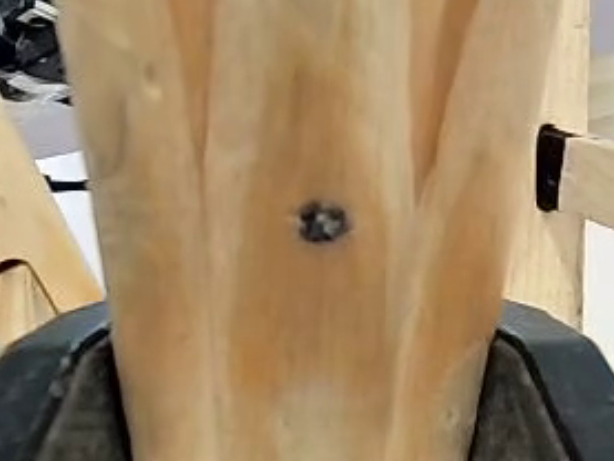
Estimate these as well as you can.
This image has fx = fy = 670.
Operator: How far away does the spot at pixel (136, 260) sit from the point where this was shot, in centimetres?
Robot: Roughly 6.6 centimetres.
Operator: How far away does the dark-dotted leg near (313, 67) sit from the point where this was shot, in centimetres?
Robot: Roughly 6.2 centimetres.
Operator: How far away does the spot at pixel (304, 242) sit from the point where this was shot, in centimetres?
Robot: Roughly 6.5 centimetres.
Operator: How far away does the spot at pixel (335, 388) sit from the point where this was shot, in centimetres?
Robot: Roughly 7.1 centimetres.
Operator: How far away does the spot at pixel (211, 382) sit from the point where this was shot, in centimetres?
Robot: Roughly 7.0 centimetres.
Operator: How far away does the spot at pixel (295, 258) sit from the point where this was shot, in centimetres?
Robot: Roughly 6.5 centimetres.
